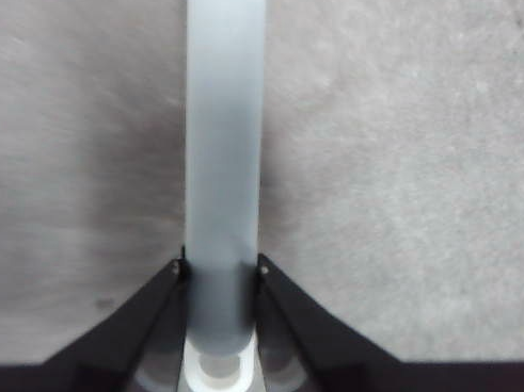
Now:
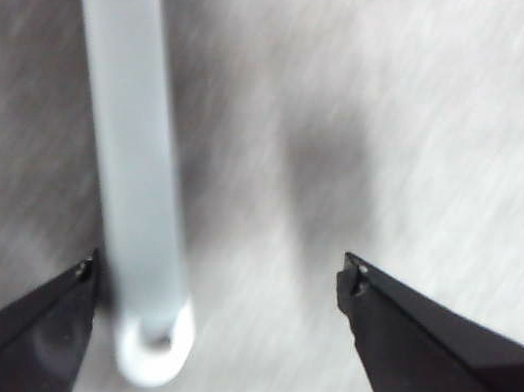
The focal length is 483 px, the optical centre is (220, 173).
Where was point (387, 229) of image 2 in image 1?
[375, 232]
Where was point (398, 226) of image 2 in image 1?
[383, 229]
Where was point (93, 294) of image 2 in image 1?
on the gripper
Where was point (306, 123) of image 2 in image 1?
[307, 169]
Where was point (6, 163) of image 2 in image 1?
[132, 207]
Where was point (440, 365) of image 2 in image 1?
on the gripper
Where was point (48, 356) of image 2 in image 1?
on the gripper
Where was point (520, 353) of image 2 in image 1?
on the gripper
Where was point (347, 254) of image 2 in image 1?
on the gripper
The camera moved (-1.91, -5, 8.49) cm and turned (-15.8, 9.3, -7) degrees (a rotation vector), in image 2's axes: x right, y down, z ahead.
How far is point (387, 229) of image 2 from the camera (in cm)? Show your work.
Match in image 1: (375, 232)
Lens distortion: small
Corrected for the turn = (375, 232) rotated by (15.8, -9.3, 7) degrees = (292, 111)
Disparity in y = 111 − 229 = -118 px
Pixels from centre = 111 − 173 = -62 px
Depth = (focal length × move down − pixels from centre × move ahead) ÷ disparity = (483 × (-5) − (-62) × 8.49) ÷ (-118) = (-2415 − (-526.38)) ÷ (-118) = -1888.62 ÷ (-118) = 16.0 cm
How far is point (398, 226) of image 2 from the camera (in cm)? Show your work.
Match in image 1: (383, 229)
Lens distortion: small
Corrected for the turn = (383, 229) rotated by (15.8, -9.3, 7) degrees = (300, 110)
Disparity in y = 110 − 226 = -116 px
Pixels from centre = 110 − 173 = -63 px
Depth = (focal length × move down − pixels from centre × move ahead) ÷ disparity = (483 × (-5) − (-63) × 8.49) ÷ (-116) = (-2415 − (-534.87)) ÷ (-116) = -1880.13 ÷ (-116) = 16.2 cm
